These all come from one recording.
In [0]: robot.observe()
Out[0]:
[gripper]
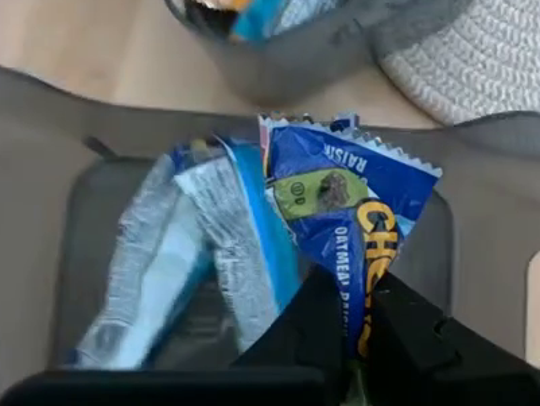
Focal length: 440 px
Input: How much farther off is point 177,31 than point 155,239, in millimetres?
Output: 43 mm
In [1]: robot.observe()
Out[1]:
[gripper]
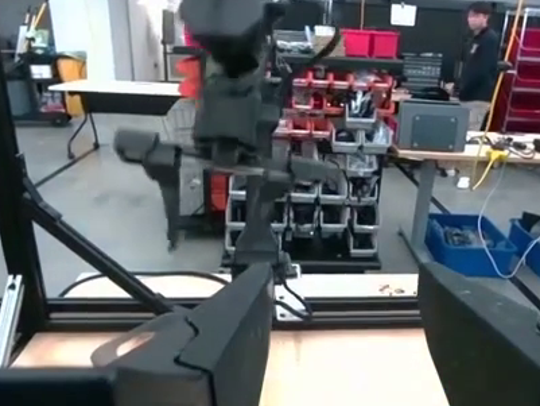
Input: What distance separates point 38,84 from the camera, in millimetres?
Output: 5526 mm
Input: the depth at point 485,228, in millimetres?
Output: 2820 mm
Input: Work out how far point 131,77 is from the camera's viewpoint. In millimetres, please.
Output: 5581 mm
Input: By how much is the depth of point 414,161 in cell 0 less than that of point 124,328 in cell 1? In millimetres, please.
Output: 639 mm
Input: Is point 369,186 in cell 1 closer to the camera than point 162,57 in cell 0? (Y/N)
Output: N
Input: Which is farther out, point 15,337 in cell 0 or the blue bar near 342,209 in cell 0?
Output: point 15,337 in cell 0
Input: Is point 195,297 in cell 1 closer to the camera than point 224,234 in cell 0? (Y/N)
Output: N
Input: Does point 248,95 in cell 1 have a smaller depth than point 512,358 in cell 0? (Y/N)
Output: N
